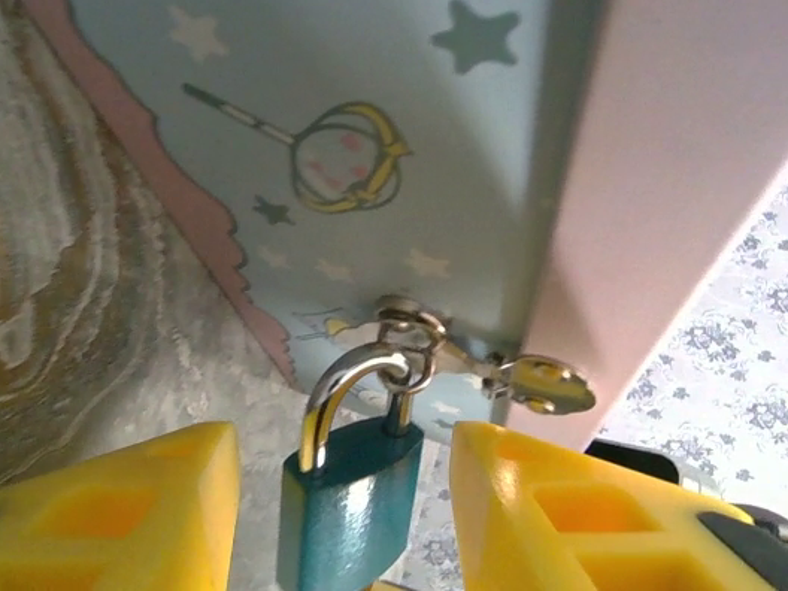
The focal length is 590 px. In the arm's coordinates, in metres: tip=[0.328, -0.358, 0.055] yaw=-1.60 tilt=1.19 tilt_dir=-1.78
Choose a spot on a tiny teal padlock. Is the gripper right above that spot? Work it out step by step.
Tiny teal padlock: at (346, 503)
Going straight down, the gripper lands at: (343, 454)
Gap right in the picture ≈ -0.007 m
Gap up in the picture ≈ -0.001 m
Picture right, in the arm's axes = (cos(yaw), sin(yaw)) = (cos(-1.60), sin(-1.60)) = (-0.029, -1.000)
Picture up, in the arm's axes = (-sin(yaw), cos(yaw)) = (1.000, -0.029)
Move = gap right × picture right + gap up × picture up = -0.007 × (-0.029, -1.000) + (-0.001) × (1.000, -0.029) = (-0.001, 0.007) m
New position = tip + move = (0.328, -0.358) + (-0.001, 0.007) = (0.327, -0.351) m
Length of the move = √((-0.001)² + 0.007²) = 0.007 m
Lined up (within 0.02 m)? 0.007 < 0.02, so yes
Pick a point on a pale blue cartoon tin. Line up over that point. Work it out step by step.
Pale blue cartoon tin: at (344, 70)
Going straight down, the gripper lands at: (343, 454)
Gap right in the picture ≈ 0.001 m
Gap up in the picture ≈ 0.062 m
Picture right, in the arm's axes = (cos(yaw), sin(yaw)) = (cos(-1.60), sin(-1.60)) = (-0.029, -1.000)
Picture up, in the arm's axes = (-sin(yaw), cos(yaw)) = (1.000, -0.029)
Move = gap right × picture right + gap up × picture up = 0.001 × (-0.029, -1.000) + 0.062 × (1.000, -0.029) = (0.062, -0.003) m
New position = tip + move = (0.328, -0.358) + (0.062, -0.003) = (0.390, -0.361) m
Length of the move = √(0.062² + (-0.003)²) = 0.062 m
Lined up before moving (within 0.02 m)? 0.062 ≥ 0.02, so no
